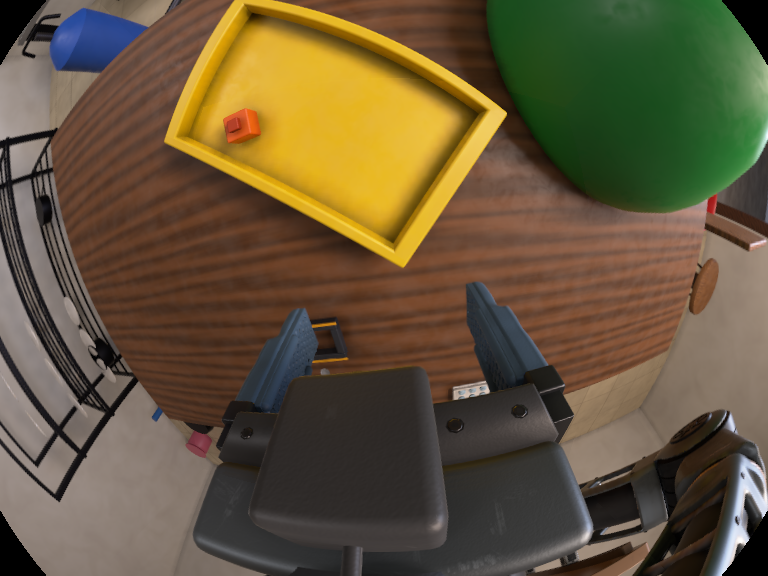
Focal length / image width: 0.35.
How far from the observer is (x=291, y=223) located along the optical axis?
0.479 m

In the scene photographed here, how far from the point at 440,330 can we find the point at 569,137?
0.468 metres

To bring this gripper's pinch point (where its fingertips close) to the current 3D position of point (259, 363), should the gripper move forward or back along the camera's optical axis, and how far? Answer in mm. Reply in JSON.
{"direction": "back", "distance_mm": 45}

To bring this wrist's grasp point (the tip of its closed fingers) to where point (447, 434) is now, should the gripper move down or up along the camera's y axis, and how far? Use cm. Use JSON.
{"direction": "down", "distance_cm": 2.0}

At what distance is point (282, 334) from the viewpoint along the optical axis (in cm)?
13.1

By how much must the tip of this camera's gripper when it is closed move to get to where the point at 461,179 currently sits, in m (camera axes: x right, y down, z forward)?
(0.111, -0.175, 0.200)

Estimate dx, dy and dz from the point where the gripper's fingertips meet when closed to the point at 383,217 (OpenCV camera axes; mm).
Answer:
(-3, -131, 267)

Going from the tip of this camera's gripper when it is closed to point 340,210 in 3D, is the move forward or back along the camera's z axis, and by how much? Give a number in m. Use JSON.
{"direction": "forward", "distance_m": 0.262}

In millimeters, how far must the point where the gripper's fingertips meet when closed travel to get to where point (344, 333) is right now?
450

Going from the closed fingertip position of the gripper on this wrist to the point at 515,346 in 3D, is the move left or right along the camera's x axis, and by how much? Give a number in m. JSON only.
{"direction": "right", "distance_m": 0.049}

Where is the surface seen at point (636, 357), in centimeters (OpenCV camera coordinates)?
(93.8, 25.8, 65.4)

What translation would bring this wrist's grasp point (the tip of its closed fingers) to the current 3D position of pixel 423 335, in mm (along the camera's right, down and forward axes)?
(87, 90, 432)

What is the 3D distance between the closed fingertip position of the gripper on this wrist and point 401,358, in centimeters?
48.9

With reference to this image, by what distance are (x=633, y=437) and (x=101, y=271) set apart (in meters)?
4.631

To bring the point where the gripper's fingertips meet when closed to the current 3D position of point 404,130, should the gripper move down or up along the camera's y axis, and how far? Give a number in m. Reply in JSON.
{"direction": "up", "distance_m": 0.258}

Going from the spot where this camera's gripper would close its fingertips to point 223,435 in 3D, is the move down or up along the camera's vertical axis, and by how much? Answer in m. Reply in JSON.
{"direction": "down", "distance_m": 0.038}

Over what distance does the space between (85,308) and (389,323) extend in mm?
3052

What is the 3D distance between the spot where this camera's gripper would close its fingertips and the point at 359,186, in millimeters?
305

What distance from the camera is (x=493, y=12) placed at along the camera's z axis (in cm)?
25.7

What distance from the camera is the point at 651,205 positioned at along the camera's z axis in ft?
0.984
